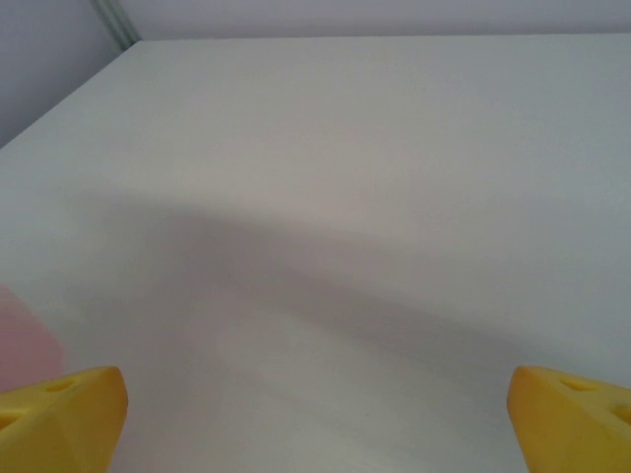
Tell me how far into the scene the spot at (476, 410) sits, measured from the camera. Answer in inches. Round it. 9 in, roughly.
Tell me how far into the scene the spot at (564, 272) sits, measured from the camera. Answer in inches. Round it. 10 in, roughly.
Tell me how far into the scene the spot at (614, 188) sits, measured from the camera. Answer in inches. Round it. 11 in, roughly.
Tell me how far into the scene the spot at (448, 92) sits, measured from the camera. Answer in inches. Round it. 16 in, roughly.
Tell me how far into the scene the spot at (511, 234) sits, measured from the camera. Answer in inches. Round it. 11 in, roughly.
